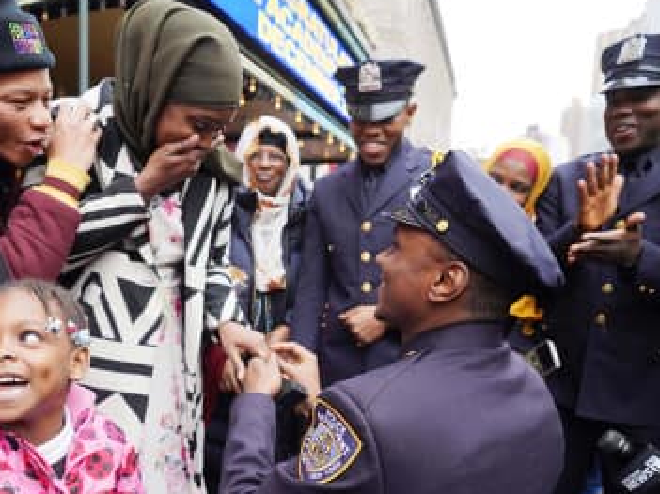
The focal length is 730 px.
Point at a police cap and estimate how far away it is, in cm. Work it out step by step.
Pixel: (482, 226)
Edges: (422, 175), (557, 286)
Span in the image = √((557 - 422)² + (286 - 175)²) = 175 px
True span ≈ 27.1 cm
Depth = focal length · true span / span in the image = 730 · 27.1 / 175 = 113.0 cm
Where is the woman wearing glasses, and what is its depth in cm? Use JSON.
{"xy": [166, 271], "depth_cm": 149.7}
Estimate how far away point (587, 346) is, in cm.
190.7
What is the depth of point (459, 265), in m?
1.125
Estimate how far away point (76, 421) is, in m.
1.161
